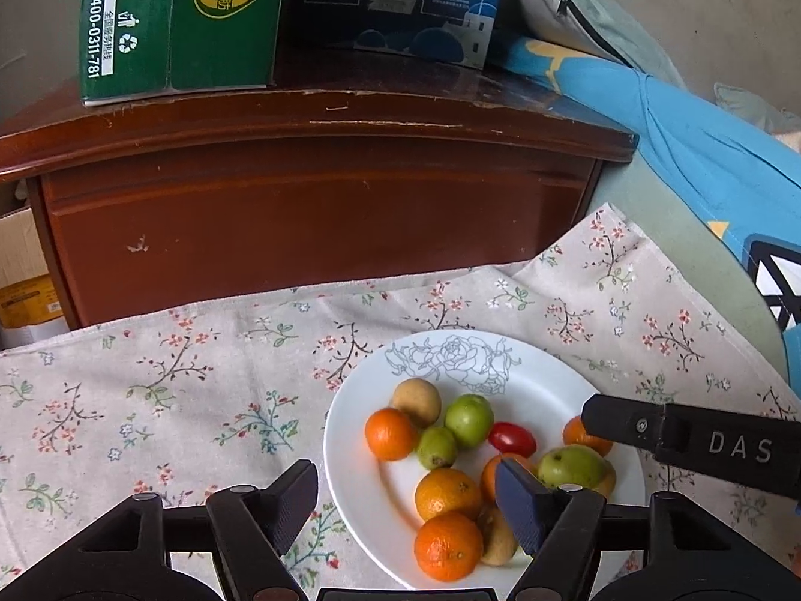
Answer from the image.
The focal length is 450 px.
In the photo, does the dark wooden cabinet at pixel (311, 185) lie right or left of the white plate at pixel (534, 365)?
Options: right | left
Answer: left
does moving the green carton at pixel (179, 17) to the red cherry tomato at pixel (511, 437) mean bringing it closer to the camera or farther from the camera?
Options: closer | farther
Answer: farther
Keeping the red cherry tomato at pixel (511, 437) where it is, which way must the dark wooden cabinet at pixel (311, 185) be moved to reach it, right or left?
Options: left | right
Answer: right
would the green carton at pixel (179, 17) travel farther from the camera or closer to it on its way to the cloth at pixel (107, 396)?
Options: farther | closer
Answer: farther
Compared with the cloth at pixel (107, 396), which side is the red cherry tomato at pixel (511, 437) on in the image, left or right?
Options: right | left
Answer: right
I need the green carton at pixel (179, 17) at the green fruit at pixel (468, 419). Do I move it left or right in the picture?
Options: right | left
Answer: right
Moving the cloth at pixel (107, 396) horizontally to reach the orange at pixel (389, 433): right or left?
Options: right | left
Answer: right
In image coordinates, must the dark wooden cabinet at pixel (311, 185) move up or down to reach the green carton at pixel (179, 17)?
Options: up | down
Answer: up
